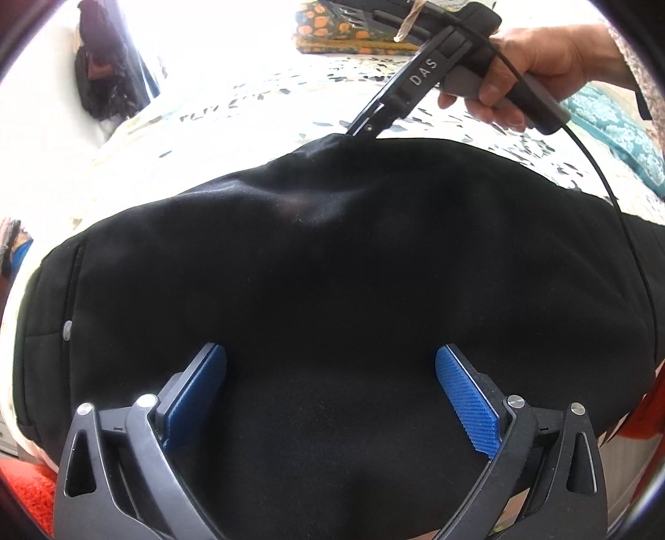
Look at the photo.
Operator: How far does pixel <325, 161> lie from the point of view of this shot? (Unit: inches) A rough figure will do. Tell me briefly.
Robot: Around 6 in.
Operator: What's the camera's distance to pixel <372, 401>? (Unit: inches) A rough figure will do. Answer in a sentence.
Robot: I'd say 4 in.
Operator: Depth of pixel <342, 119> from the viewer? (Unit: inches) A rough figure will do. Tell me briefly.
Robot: Maybe 11 in.
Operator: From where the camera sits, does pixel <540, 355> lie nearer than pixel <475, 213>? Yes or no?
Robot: Yes.
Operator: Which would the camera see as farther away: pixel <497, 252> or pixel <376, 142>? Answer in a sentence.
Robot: The farther one is pixel <376, 142>.
